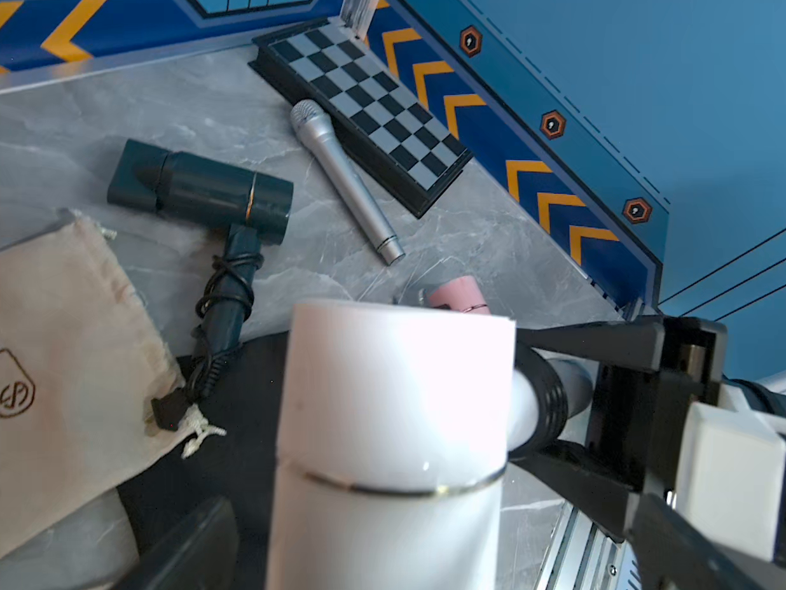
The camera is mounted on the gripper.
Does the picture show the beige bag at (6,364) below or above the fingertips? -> Above
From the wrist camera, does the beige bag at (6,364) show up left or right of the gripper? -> Left
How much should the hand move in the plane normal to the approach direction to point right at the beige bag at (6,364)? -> Left 12.7 in, down 4.4 in
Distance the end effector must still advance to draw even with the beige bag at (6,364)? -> Approx. 7.7 in
